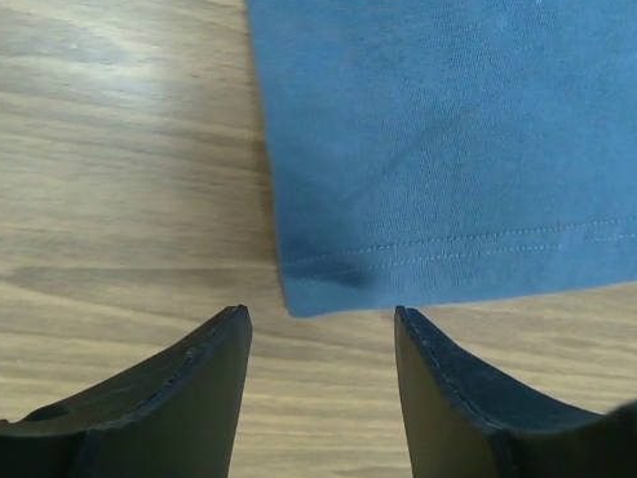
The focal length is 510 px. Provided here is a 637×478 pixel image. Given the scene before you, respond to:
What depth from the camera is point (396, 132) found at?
0.133m

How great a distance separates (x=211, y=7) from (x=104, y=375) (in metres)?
0.128

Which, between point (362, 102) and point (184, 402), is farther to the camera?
point (362, 102)

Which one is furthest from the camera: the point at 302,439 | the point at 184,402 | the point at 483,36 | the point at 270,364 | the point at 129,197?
the point at 302,439

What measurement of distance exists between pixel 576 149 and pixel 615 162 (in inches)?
0.54

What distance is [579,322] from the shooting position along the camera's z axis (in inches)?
7.21

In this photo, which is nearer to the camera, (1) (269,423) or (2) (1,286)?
(2) (1,286)

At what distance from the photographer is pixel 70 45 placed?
122mm

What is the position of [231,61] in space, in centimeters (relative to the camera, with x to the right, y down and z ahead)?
(-2.1, -4.3, 12.7)

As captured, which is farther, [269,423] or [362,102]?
[269,423]

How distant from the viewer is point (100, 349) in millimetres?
172

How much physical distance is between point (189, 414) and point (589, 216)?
0.414 feet

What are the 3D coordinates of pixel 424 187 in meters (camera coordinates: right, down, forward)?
(0.030, -0.014, 0.142)

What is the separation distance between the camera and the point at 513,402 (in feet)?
0.251

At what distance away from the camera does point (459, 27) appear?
121 mm

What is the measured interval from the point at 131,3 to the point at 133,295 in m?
0.085

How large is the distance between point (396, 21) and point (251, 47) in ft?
0.115

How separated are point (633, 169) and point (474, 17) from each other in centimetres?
6.7

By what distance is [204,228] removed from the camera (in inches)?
5.92

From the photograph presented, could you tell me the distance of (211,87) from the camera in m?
0.129

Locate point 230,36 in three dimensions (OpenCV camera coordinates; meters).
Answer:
(-0.021, -0.048, 0.124)

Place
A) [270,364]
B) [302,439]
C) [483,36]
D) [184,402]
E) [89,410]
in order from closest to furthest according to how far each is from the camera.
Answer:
[89,410] < [184,402] < [483,36] < [270,364] < [302,439]

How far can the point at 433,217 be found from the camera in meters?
0.147
